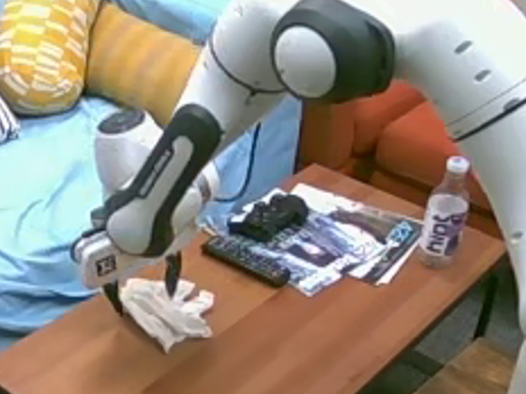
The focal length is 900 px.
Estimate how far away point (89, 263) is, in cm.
129.5
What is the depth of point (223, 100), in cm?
99.6
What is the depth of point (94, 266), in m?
1.302
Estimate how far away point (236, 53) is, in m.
0.954
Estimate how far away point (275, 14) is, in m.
0.908
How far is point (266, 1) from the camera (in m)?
0.909
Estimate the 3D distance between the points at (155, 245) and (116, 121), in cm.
19.0
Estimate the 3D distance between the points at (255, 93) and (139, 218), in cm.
22.3
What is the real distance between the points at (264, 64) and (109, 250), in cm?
44.0
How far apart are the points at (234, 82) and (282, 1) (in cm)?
11.0
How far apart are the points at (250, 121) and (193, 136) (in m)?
0.066
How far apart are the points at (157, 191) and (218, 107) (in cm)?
13.6
